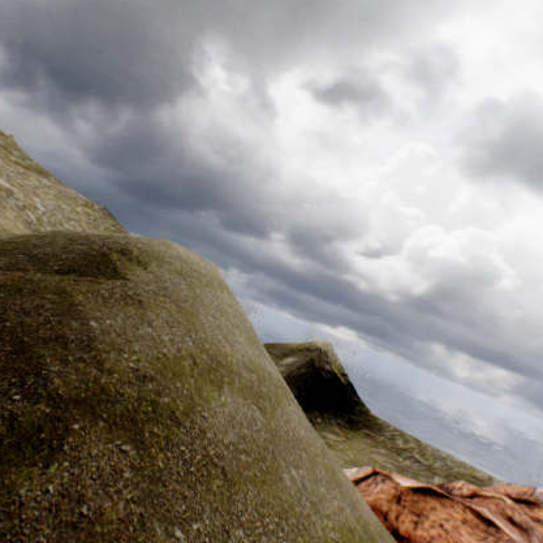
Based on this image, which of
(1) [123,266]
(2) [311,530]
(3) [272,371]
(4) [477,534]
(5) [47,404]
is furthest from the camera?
(4) [477,534]

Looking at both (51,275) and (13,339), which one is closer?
(13,339)

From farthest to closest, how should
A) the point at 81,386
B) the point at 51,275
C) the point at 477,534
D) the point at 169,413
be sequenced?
1. the point at 477,534
2. the point at 51,275
3. the point at 169,413
4. the point at 81,386

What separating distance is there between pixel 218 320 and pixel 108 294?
2734mm

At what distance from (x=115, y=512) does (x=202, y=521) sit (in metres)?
1.20

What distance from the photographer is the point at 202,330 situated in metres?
8.77

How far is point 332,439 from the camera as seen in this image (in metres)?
25.9

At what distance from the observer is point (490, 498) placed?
1622 cm

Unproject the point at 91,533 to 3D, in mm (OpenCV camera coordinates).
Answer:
(-1981, 2844, 4797)

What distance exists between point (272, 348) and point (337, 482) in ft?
75.8

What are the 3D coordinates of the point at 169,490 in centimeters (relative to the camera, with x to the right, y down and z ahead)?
(-134, 282, 569)

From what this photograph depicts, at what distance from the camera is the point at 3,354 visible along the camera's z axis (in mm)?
5953

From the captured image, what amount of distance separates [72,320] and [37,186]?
37.4 m

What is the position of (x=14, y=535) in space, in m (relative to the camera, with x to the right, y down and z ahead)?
(-2.63, 2.67, 4.43)

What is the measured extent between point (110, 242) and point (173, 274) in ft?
5.40

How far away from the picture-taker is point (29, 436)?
519 cm

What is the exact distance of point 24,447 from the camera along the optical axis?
5.08 metres

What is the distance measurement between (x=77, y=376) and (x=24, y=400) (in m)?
0.74

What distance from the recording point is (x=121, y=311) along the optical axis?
759 cm

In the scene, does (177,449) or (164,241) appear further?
(164,241)

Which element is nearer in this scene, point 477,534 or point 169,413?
point 169,413

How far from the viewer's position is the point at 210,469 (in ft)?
20.9

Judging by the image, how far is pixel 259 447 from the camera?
297 inches
